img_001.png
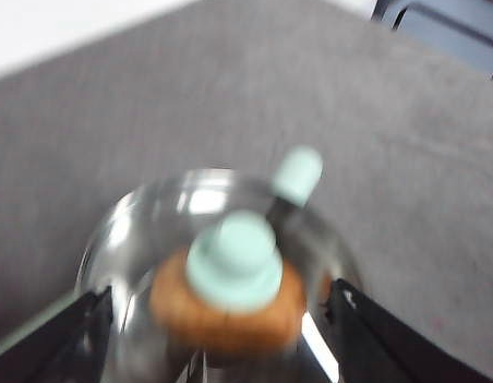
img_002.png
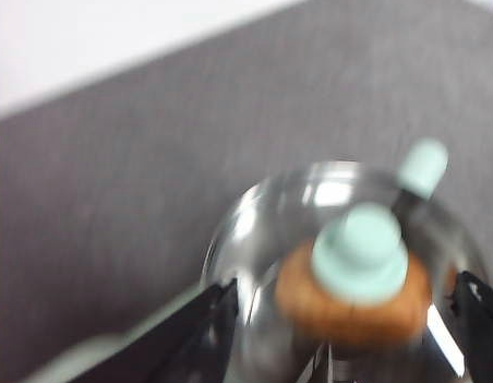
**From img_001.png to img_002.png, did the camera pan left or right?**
left

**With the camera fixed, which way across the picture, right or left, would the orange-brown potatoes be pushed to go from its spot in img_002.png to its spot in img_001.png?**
left

